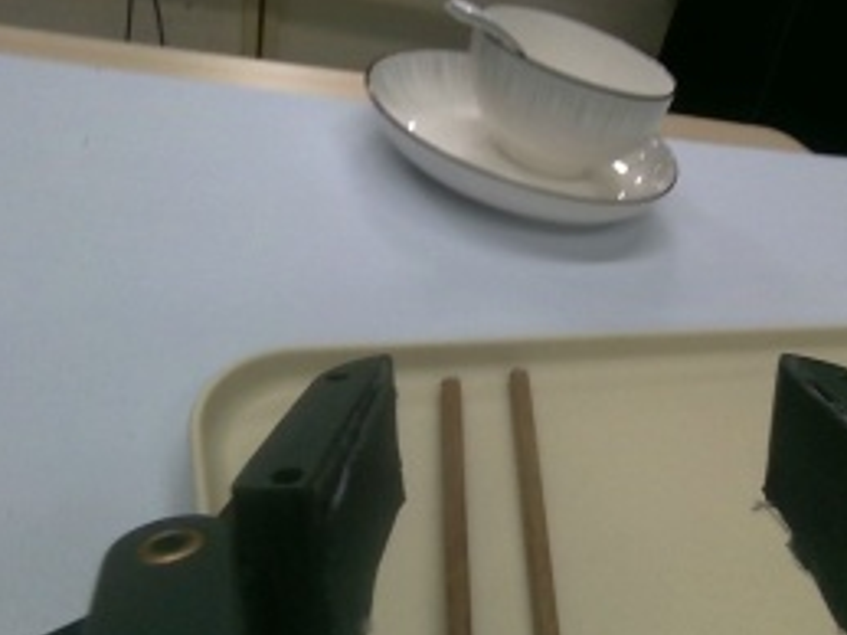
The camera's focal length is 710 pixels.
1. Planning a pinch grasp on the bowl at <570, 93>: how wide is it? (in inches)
Just about 3.9 inches.
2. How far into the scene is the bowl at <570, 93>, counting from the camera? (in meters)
The depth is 0.344 meters.
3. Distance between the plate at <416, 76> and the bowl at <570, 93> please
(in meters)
approx 0.126 meters
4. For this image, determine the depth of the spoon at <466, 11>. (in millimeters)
Roughly 334 millimeters.
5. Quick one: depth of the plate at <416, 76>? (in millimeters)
About 426 millimeters from the camera.
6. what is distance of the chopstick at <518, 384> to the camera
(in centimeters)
Depth: 26.1 centimeters.
